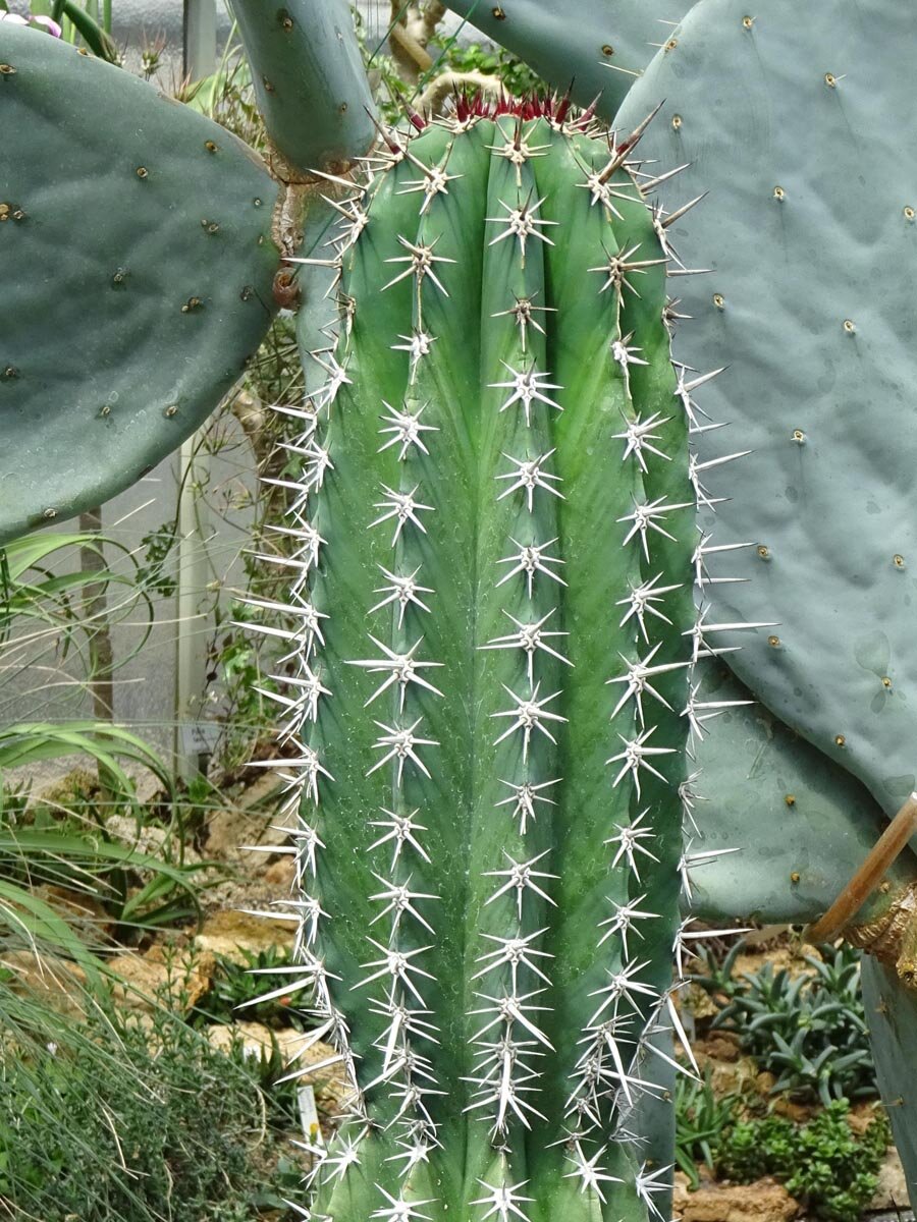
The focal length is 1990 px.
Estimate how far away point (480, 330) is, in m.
1.13
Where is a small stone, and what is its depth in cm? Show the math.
Pixel: (244, 935)
Endpoints: (194, 939), (294, 933)
Size in pixels = √((294 − 194)² + (939 − 933)²) = 100 px
Real size ≈ 11.0 cm
Depth = focal length × real size ÷ size in pixels = 1990 × 11.0 ÷ 100 = 218.9 cm
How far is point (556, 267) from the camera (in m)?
1.12
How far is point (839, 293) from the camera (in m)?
1.29
